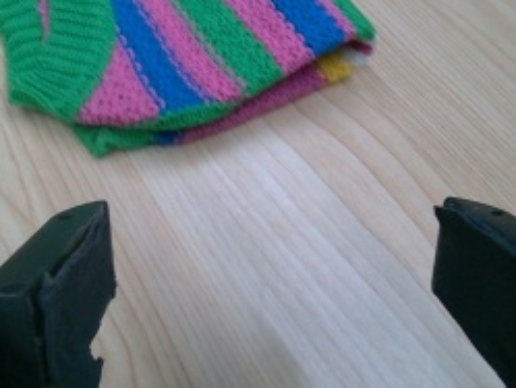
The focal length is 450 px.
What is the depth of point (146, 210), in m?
0.152
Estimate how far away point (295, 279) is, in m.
0.150
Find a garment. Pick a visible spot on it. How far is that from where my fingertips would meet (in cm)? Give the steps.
Where the fingertips would meet: pixel (273, 219), depth ≈ 11.2 cm
Garment: pixel (168, 38), depth ≈ 16.7 cm
Ahead = object depth − fingertip depth = 16.7 − 11.2 = 5.5 cm
Right of the fingertips ≈ -3.4 cm
Down from the fingertips ≈ -6.4 cm
Total distance = √(ahead² + right² + down²) = √(5.5² + (-3.4)² + (-6.4)²) = 9.1 cm
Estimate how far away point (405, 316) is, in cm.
15.1
